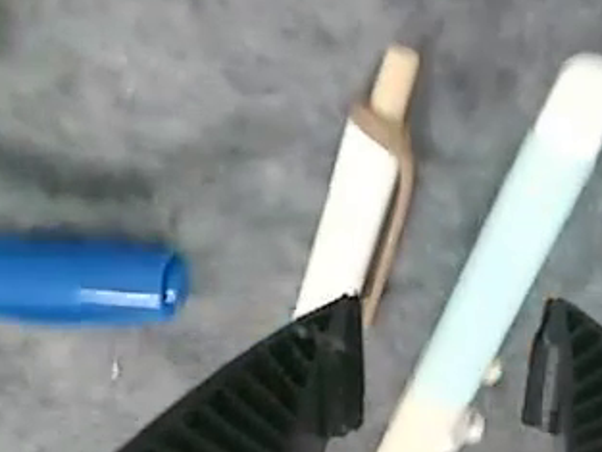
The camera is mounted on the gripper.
1. Figure out whether point (39,397) or the pale blue pen near (516,226) is nearer the camera. Answer in JSON.
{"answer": "pale blue pen near (516,226)"}
2. Has point (33,149) got more than 7 centimetres of space between it and the camera? Answer in JSON.
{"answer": true}
3. Where along the depth axis is point (529,326), counting from the camera (cm)? A rough figure will do. Answer in JSON.
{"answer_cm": 16}
4. Is point (545,193) set back farther from the camera than point (293,233)? Answer in JSON.
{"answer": false}
5. Taking 10 centimetres as the threshold, is point (31,183) beyond it from the camera? Answer in JSON.
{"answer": true}
6. I'm wondering how far point (33,149) is from the pale blue pen near (516,226). [cm] A rough figure will do. Answer in JSON.
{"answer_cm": 9}
7. Checking: how far is point (427,404) from my camera right now (cm)? A rough figure will do. Answer in JSON.
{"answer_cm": 17}
8. Give the 3D distance separating point (39,397) and point (545,193). [cm] A rough figure will do. Answer in JSON.
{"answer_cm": 11}
